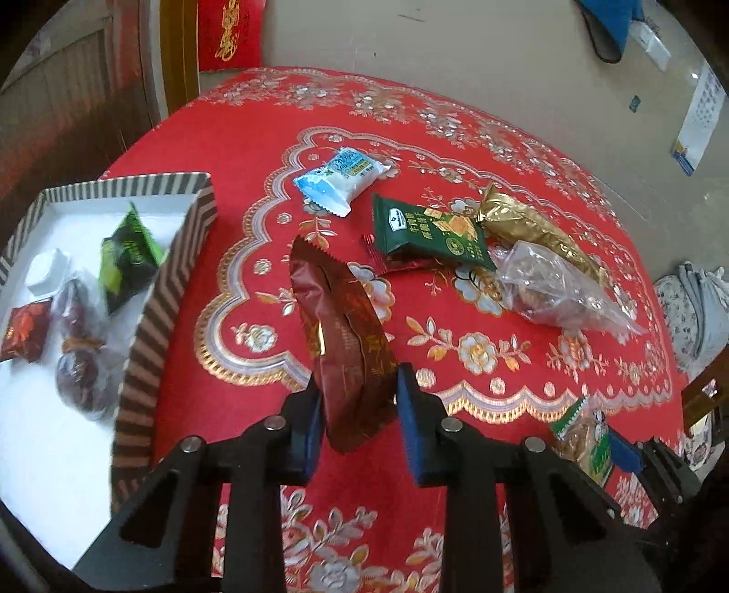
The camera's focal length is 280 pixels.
Prompt: Versus the dark green biscuit packet @ (x=132, y=256), is the red-brown packet @ (x=355, y=365) further right or further left in the image?
Response: right

Prompt: Which way along the image's horizontal axis does the blue-white packet @ (x=335, y=184) need to go to meet the dark green biscuit packet @ (x=132, y=256)? Reply with left or right.
Response: left

Prompt: Regarding the picture, is the red-brown packet @ (x=355, y=365) down or up from the dark green biscuit packet @ (x=132, y=256)?
Response: down

Prompt: Is the blue-white packet @ (x=335, y=184) closer to the camera than the dark green biscuit packet @ (x=132, y=256)? Answer closer if so, farther if not.
Response: farther

Prompt: Measured from the camera, is the blue-white packet @ (x=335, y=184) closer or farther than the red-brown packet @ (x=355, y=365)?
Response: farther

